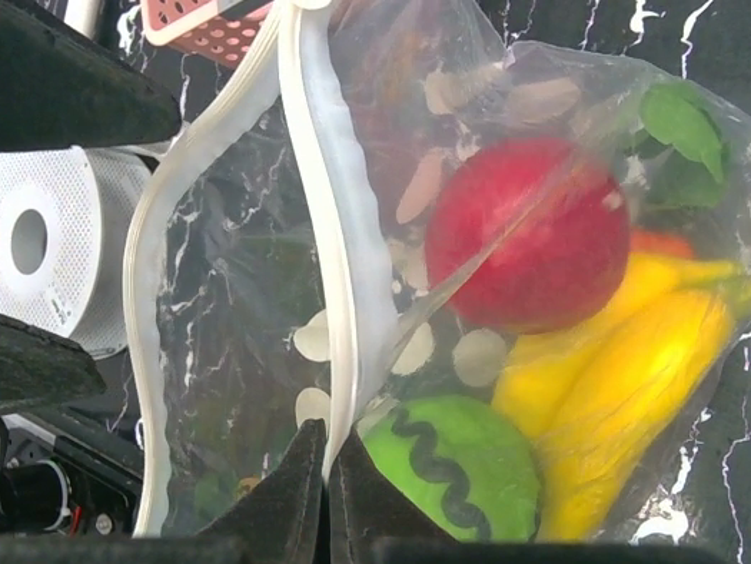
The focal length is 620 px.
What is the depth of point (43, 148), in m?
0.194
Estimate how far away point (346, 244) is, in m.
0.118
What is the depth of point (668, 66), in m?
0.317
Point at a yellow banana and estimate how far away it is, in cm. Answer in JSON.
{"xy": [621, 404], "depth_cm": 24.8}
